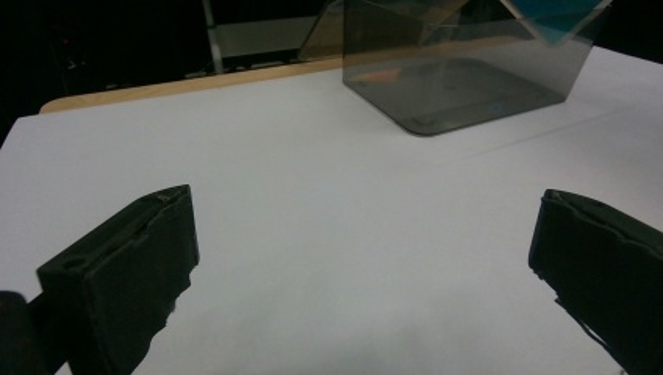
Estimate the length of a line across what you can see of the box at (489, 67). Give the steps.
Actual size ≈ 25.3 cm
Endpoints: (344, 67), (580, 67)
Size in pixels = 580 - 344 = 236 px
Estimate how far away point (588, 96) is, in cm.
39.9
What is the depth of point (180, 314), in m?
0.18
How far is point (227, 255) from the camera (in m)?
0.21
